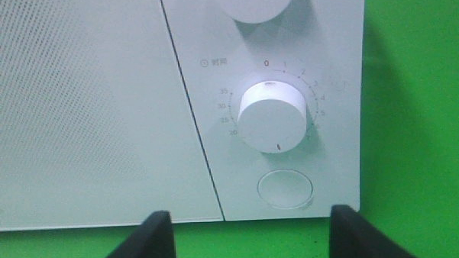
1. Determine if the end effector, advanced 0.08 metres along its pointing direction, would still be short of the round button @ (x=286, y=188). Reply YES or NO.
YES
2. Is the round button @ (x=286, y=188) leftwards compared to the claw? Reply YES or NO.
NO
